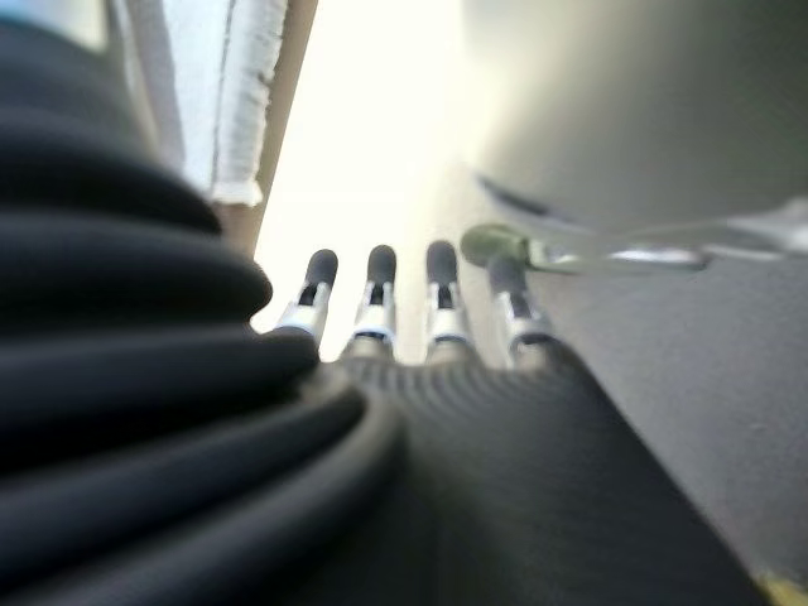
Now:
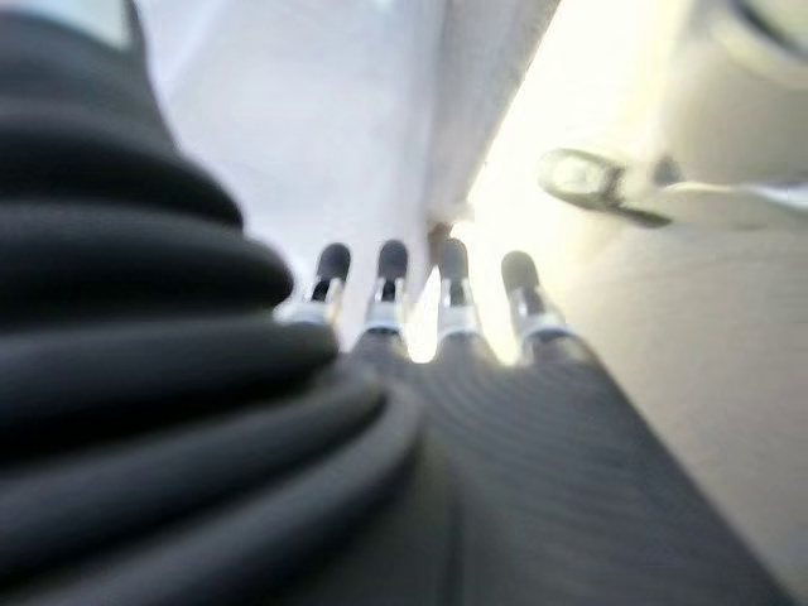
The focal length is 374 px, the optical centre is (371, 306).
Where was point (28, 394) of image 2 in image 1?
on the gripper
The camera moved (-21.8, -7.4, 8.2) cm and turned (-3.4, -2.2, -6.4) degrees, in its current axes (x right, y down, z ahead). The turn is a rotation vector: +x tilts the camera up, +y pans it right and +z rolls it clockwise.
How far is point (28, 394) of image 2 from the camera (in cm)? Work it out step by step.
In image 1: it moves with the camera, so can't triangulate
Estimated depth ≈ 4.1 cm
